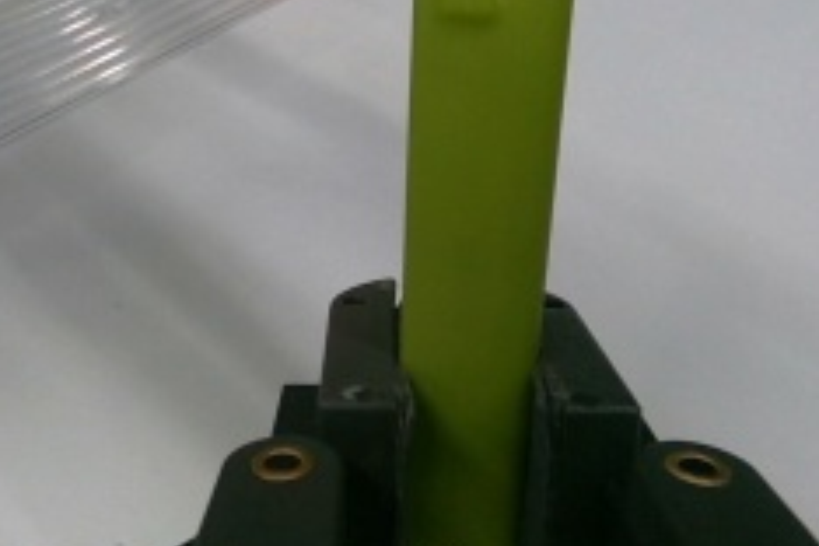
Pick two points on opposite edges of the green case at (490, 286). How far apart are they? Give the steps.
Actual span: about 1.5 cm
Endpoints: (404, 283), (544, 289)
Apparent span = sqrt((544 - 404)^2 + (289 - 283)^2) = 140 px
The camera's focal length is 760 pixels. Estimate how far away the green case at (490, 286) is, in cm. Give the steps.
Depth = focal length * actual span / apparent span = 760 * 1.5 / 140 = 8.1 cm
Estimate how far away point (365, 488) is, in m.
0.077
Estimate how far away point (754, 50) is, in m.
0.293
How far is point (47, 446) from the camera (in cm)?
19.4
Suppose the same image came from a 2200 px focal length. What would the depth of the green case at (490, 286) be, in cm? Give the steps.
Depth = focal length * actual span / apparent span = 2200 * 1.5 / 140 = 23.6 cm
